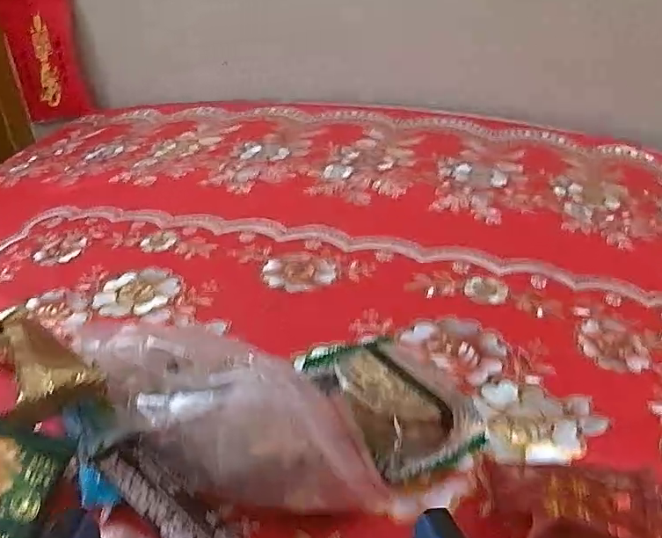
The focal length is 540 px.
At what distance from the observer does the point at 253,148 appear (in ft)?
1.77

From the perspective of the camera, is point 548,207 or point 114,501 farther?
point 548,207

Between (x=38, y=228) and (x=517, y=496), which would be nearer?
(x=517, y=496)

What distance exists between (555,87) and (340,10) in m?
0.26

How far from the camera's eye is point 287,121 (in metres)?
0.60

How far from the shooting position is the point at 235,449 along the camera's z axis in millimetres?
168

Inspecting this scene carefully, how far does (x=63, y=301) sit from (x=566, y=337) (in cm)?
31.8

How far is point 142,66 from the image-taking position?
0.71m

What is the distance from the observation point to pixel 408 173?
1.519ft

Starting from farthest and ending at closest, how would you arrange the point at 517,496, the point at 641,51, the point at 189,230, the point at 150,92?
the point at 150,92 > the point at 641,51 > the point at 189,230 > the point at 517,496

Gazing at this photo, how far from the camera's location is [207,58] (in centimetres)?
67.5

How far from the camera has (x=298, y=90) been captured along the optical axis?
0.67 m

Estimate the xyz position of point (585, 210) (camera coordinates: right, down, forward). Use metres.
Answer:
(0.207, -0.055, 0.407)

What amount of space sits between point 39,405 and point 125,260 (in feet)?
0.67

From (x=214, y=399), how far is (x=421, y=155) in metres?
0.39

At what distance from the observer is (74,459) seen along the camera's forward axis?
0.22 metres

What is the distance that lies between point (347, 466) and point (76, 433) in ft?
0.45

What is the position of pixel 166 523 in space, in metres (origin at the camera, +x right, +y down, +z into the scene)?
(-0.059, 0.092, 0.175)

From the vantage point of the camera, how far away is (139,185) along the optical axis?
484 mm

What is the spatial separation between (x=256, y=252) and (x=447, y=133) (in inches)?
11.13

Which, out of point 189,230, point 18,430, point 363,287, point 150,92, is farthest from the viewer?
point 150,92

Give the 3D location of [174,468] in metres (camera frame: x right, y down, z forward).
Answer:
(-0.060, 0.077, 0.194)

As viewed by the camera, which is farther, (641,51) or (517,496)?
(641,51)
